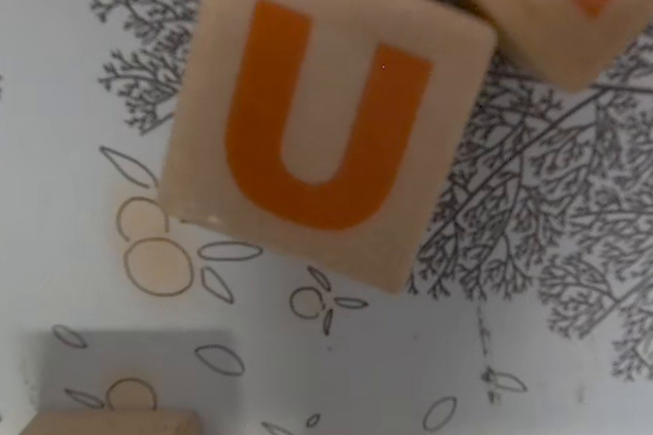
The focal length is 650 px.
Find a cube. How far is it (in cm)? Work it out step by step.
Pixel: (333, 77)
Edges: (187, 64), (453, 160)
Apparent size = √((453 − 187)² + (160 − 64)²) = 283 px
Real size ≈ 2.9 cm
Depth = focal length × real size / apparent size = 650 × 2.9 / 283 = 6.7 cm
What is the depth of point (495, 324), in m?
0.107
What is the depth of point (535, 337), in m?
0.108
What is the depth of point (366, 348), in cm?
11.0
